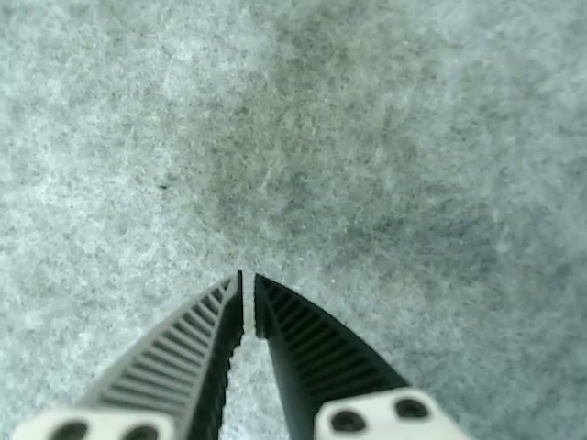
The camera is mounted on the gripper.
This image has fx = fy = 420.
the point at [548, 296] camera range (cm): 11.9
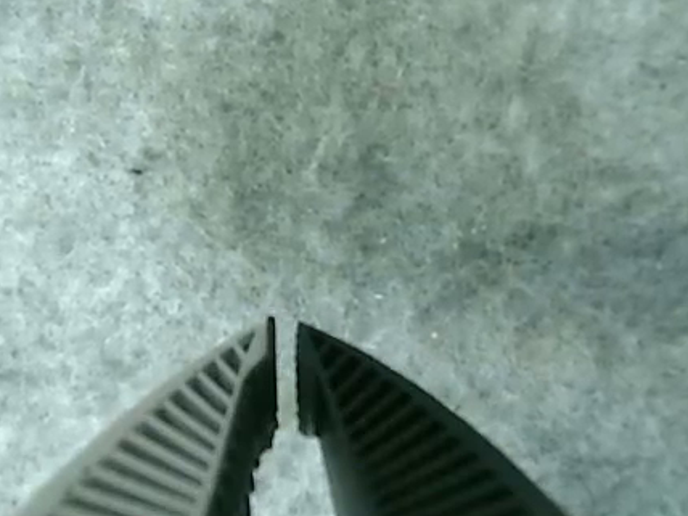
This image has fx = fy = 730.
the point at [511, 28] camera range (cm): 11.5
